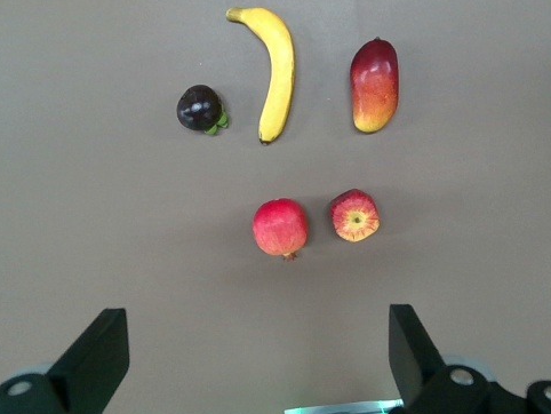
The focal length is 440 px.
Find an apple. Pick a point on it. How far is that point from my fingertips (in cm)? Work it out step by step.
Where the fingertips would meet: at (261, 316), depth ≈ 16.4 cm
Apple: at (356, 219), depth ≈ 58.3 cm
Ahead = object depth - fingertip depth = 58.3 - 16.4 = 41.9 cm
Right of the fingertips ≈ 9.8 cm
Down from the fingertips ≈ 3.0 cm
Distance = √(ahead² + right² + down²) = √(41.9² + 9.8² + 3.0²) = 43.1 cm
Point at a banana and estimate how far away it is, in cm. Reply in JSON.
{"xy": [264, 23], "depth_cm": 59.3}
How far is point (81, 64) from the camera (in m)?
0.637
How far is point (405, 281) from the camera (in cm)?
65.7
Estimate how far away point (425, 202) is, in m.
0.640
